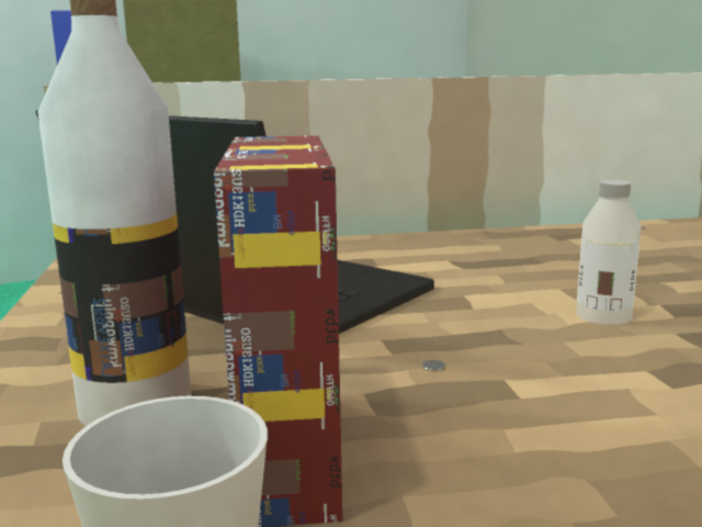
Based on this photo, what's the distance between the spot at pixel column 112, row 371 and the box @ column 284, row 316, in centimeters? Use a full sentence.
From the spot at pixel column 112, row 371 to the box @ column 284, row 316 it is 19.7 cm.
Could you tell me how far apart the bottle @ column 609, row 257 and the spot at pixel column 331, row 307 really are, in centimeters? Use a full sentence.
distance from the bottle @ column 609, row 257 to the spot at pixel column 331, row 307 is roughly 42.3 cm
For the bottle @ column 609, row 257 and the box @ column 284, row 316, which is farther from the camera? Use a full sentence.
Ranking the bottle @ column 609, row 257 and the box @ column 284, row 316 by depth, the farther comes out as the bottle.
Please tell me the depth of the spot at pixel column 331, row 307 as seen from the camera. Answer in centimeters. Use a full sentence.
The distance between the lens and the spot at pixel column 331, row 307 is 38.6 cm.
